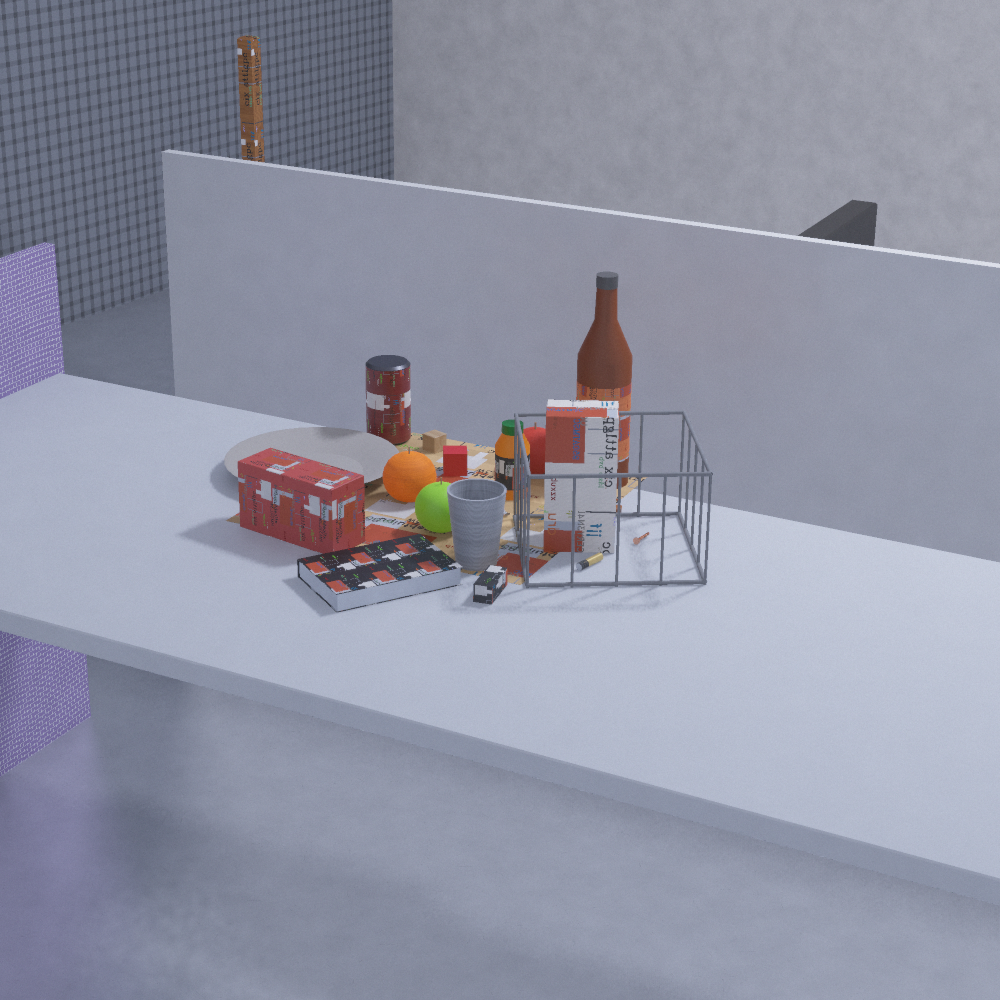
> So how far away from us is the point at (244, 530) in this picture, in m?
2.68 m
> which is deeper the can @ (388, 398) or the point at (461, 515)
the can @ (388, 398)
> What's the straight distance from the point at (405, 577) over to the cube @ (434, 441), in m?
0.49 m
> Could you figure out which of the point at (189, 401) and the box @ (301, 501) is farther away?
the point at (189, 401)
> Between the point at (658, 719) and the cube @ (434, 441), what's closest to the camera?
the point at (658, 719)
> How far away does the point at (250, 471) sit from the point where this was shot, in m?
2.65 m
